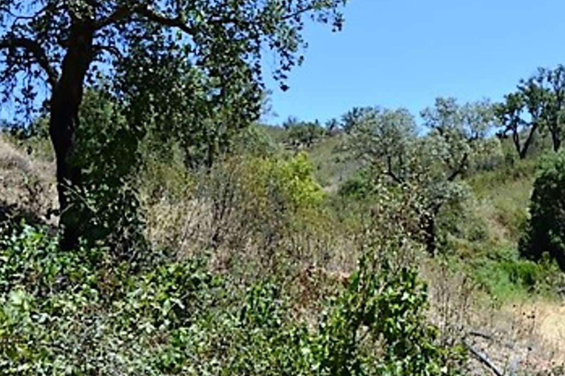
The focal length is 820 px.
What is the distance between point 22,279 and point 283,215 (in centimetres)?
549

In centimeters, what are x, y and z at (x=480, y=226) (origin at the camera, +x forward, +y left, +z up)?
(2964, -725, -142)

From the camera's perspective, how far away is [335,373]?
4016 millimetres

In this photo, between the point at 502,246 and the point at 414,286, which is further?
the point at 502,246

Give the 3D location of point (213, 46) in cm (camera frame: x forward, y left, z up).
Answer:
(828, 69, 142)

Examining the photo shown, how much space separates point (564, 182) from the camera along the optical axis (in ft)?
87.3

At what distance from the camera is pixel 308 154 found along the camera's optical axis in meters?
40.6

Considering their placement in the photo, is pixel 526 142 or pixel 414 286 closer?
pixel 414 286

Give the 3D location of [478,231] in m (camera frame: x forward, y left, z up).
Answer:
(29.35, -7.12, -1.58)

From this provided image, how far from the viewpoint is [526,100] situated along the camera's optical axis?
144ft

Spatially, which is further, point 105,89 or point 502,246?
point 502,246

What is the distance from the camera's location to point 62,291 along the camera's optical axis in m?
4.17

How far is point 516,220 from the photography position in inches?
1227

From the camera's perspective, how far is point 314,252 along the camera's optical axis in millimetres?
9039

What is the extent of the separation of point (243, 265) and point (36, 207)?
3.05m

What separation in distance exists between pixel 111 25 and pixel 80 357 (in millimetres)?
6075

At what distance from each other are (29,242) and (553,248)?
24.1 m

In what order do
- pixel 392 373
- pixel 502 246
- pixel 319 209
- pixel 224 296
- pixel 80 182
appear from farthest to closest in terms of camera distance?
pixel 502 246 → pixel 319 209 → pixel 80 182 → pixel 224 296 → pixel 392 373

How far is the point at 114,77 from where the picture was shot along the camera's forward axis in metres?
8.69

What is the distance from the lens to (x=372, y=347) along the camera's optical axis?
438cm

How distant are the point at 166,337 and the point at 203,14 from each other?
471cm

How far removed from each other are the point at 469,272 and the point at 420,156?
209 inches

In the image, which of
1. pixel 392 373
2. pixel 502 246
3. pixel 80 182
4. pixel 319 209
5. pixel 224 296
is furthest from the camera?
pixel 502 246
